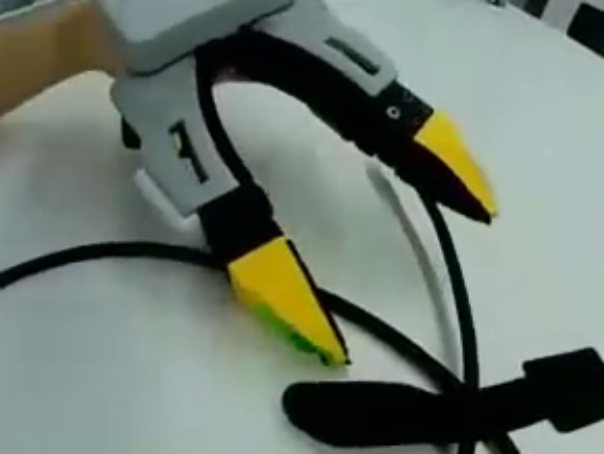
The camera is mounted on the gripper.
Operator: Find the distance between the surface at x=559, y=350 and the camera. Report lengths in cm.
Robot: Somewhere near 16 cm.
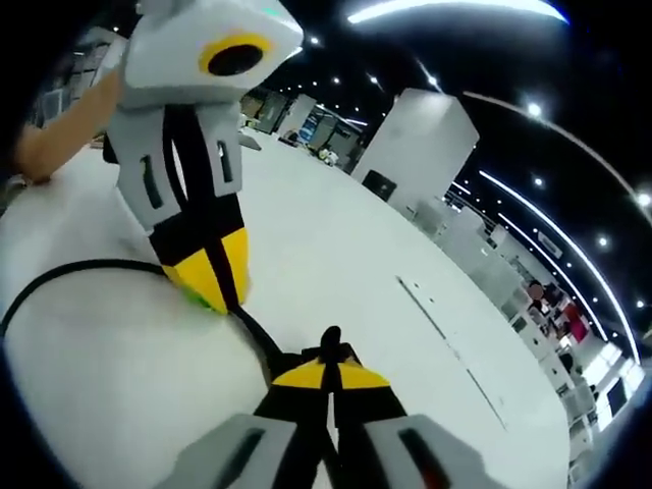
Operator: Find the distance between the surface at x=275, y=187 and the camera. Report lengths in cm.
Robot: Somewhere near 39 cm.
